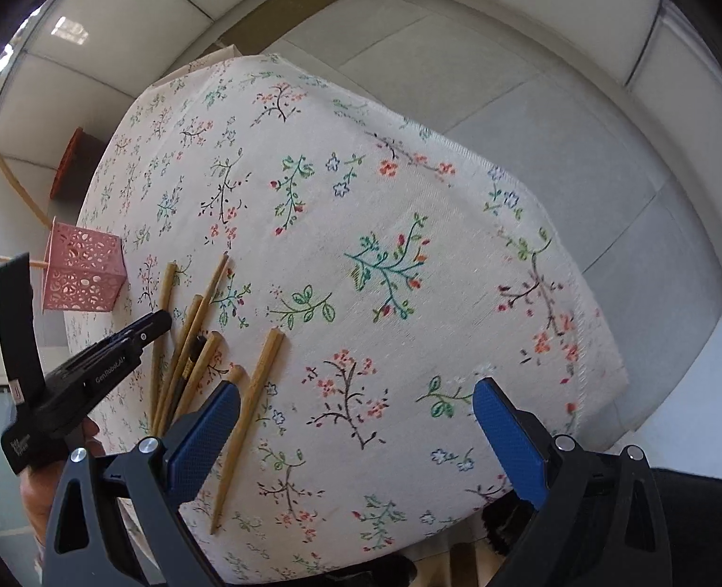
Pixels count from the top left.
(1) Find the distance between pixel (307, 489) and the camera.
a. 0.222 m
b. 0.156 m
Solution: b. 0.156 m
(2) How distant is pixel (307, 489) from pixel (217, 121)?
a. 0.646 m
b. 0.305 m
Solution: b. 0.305 m
(3) Give me the depth of pixel (153, 392).
a. 0.130 m
b. 0.211 m
c. 0.344 m
d. 0.559 m
Solution: b. 0.211 m
(4) How far back from the lens is pixel (217, 121)?
a. 0.208 m
b. 0.134 m
c. 0.322 m
Solution: a. 0.208 m
(5) What's the 3D distance pixel (527, 104) to pixel (347, 430)?
a. 0.349 m
b. 0.534 m
Solution: b. 0.534 m
(6) Depth reading at pixel (527, 104)?
a. 1.839 m
b. 1.063 m
c. 0.614 m
d. 0.355 m
Solution: d. 0.355 m
(7) Give me the depth of pixel (347, 430).
a. 0.033 m
b. 0.316 m
c. 0.070 m
d. 0.149 m
Solution: d. 0.149 m
(8) camera to pixel (446, 190) distance pls
a. 0.206 m
b. 0.101 m
c. 0.294 m
d. 0.145 m
Solution: d. 0.145 m
